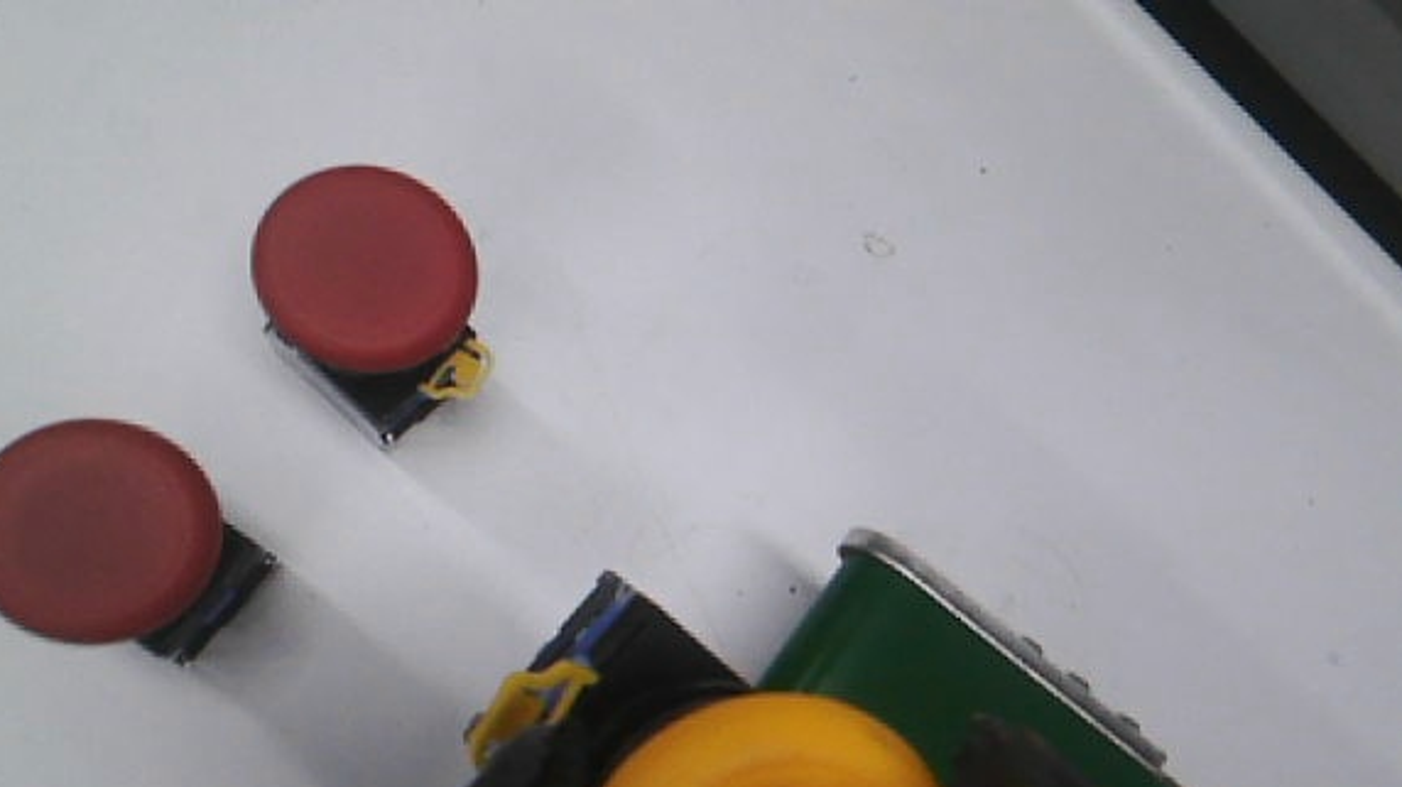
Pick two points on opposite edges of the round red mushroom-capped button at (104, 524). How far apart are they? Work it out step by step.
True span ≈ 3.7 cm
Edge pixels: (104, 420), (104, 641)
Span in the image = 641 - 420 = 221 px
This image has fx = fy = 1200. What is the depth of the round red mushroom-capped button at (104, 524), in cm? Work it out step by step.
Distance from the camera = focal length · true span / span in the image = 1200 · 3.7 / 221 = 20.1 cm
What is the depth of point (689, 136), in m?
0.318
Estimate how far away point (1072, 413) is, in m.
0.342
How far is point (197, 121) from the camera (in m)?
0.285
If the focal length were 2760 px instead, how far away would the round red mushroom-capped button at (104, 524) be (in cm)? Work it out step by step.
Distance from the camera = focal length · true span / span in the image = 2760 · 3.7 / 221 = 46.2 cm
